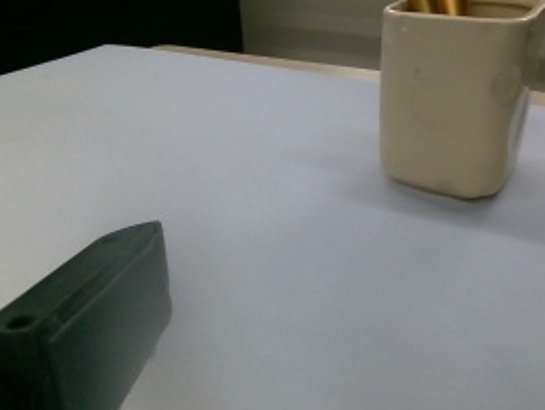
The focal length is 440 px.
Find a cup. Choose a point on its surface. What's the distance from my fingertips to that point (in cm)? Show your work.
Where the fingertips would meet: at (373, 232), depth ≈ 11.2 cm
Cup: at (459, 61), depth ≈ 22.9 cm
Forward = object depth - fingertip depth = 22.9 - 11.2 = 11.7 cm
Right of the fingertips ≈ 5.5 cm
Down from the fingertips ≈ -8.3 cm
Straight-line distance = √(forward² + right² + down²) = √(11.7² + 5.5² + (-8.3)²) = 15.4 cm
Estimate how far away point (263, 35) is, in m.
1.753
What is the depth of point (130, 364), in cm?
7.5
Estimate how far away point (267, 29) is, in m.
1.732
